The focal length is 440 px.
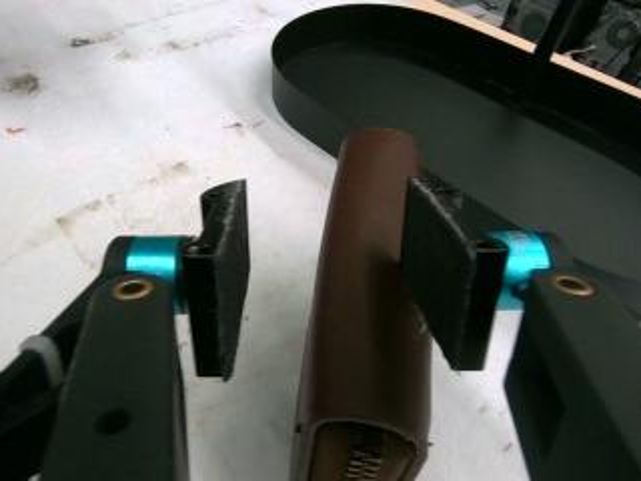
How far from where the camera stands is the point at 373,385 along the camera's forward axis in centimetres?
9.2

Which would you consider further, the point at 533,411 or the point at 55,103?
the point at 55,103

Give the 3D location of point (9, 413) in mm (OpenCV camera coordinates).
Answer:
(-45, 25, 59)

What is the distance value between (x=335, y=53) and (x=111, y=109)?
6.88 inches

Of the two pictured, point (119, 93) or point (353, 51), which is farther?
point (353, 51)

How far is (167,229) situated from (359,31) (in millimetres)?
235

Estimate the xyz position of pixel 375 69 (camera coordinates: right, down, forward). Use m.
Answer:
(0.042, -0.131, 0.336)

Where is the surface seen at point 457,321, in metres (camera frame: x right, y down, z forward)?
(0.026, 0.015, 0.084)

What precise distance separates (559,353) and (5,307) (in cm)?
20.6

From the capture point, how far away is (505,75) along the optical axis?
318 mm

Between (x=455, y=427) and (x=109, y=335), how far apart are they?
14.4cm

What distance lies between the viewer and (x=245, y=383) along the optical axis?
0.169 metres

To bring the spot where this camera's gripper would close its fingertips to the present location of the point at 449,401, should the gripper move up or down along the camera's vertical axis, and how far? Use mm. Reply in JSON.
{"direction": "down", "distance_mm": 56}

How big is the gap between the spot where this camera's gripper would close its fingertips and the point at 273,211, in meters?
0.122

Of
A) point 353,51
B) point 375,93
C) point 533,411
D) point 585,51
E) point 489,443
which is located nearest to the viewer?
point 533,411

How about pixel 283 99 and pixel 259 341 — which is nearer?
pixel 259 341

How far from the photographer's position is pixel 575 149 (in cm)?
28.7

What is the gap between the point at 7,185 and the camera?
226mm

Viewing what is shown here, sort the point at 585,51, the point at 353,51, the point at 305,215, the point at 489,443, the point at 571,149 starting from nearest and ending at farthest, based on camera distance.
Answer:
the point at 489,443 → the point at 305,215 → the point at 571,149 → the point at 353,51 → the point at 585,51

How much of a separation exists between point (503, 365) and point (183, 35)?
33.7 cm

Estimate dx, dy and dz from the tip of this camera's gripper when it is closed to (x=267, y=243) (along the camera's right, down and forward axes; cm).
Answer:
(-2.8, -0.5, 10.2)

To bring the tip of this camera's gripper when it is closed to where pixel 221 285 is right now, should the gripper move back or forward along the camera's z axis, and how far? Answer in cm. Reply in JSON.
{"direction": "back", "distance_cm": 3.0}

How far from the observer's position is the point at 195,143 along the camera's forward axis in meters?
0.262

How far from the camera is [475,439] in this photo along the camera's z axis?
164mm

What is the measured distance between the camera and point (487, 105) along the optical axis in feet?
1.029

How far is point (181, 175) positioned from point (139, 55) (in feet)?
0.484

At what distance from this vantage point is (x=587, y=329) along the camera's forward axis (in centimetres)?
6.5
